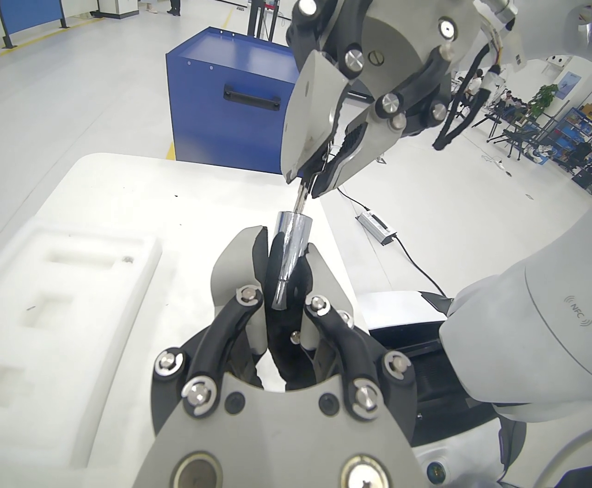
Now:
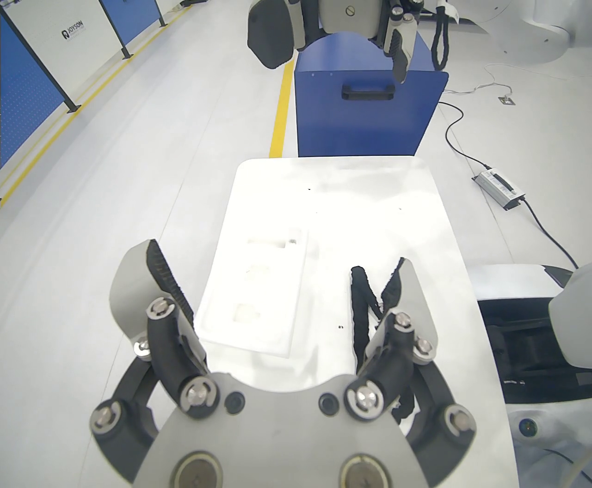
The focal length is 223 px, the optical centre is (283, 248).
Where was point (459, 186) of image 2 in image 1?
[345, 224]
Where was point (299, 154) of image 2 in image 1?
[177, 160]
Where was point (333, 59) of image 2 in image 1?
[217, 57]
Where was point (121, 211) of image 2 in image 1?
out of view
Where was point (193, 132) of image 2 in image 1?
[65, 134]
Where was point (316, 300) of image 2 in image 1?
[152, 352]
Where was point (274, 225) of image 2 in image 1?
[102, 234]
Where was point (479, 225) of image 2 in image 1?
[363, 257]
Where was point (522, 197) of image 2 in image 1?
[395, 234]
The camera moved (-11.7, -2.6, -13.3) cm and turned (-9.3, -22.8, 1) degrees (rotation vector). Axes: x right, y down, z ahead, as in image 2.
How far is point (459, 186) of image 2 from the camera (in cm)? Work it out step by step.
Match in image 1: (345, 224)
Lens distortion: too large to triangulate
Depth by eye ≈ 140.0 cm
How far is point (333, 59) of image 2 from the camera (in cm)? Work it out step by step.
Match in image 1: (217, 57)
Lens distortion: too large to triangulate
Depth by eye ≈ 61.8 cm
